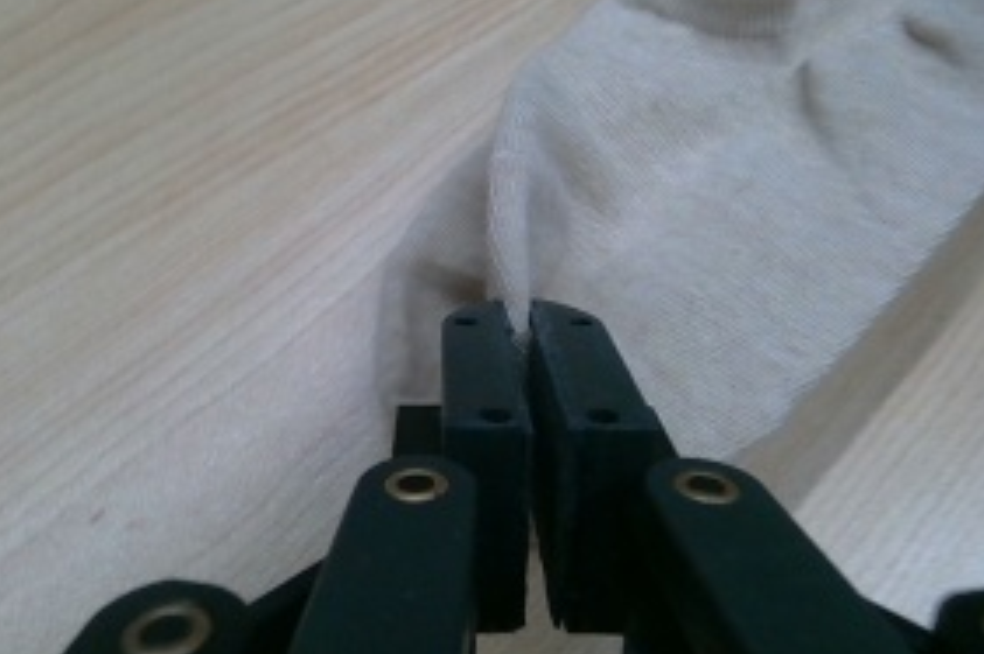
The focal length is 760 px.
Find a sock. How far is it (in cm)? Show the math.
Location: (765, 124)
Edges: (582, 19), (896, 292)
Size in pixels = √((896 − 582)² + (292 − 19)²) = 416 px
Actual size ≈ 9.2 cm
Depth = focal length × actual size / size in pixels = 760 × 9.2 / 416 = 16.8 cm
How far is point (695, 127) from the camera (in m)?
0.170
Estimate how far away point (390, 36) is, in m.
0.190
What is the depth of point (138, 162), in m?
0.169
